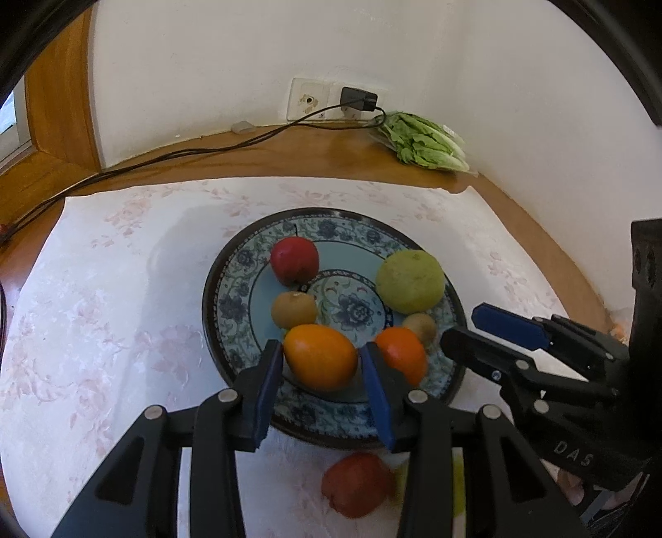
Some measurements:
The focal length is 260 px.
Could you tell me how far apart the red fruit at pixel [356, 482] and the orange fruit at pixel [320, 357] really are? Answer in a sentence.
The distance is about 2.4 inches.
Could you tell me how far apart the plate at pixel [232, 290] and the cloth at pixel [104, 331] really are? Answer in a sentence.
The distance is about 3.8 inches.
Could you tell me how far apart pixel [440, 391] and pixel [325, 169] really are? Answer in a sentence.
The distance is about 11.3 inches.
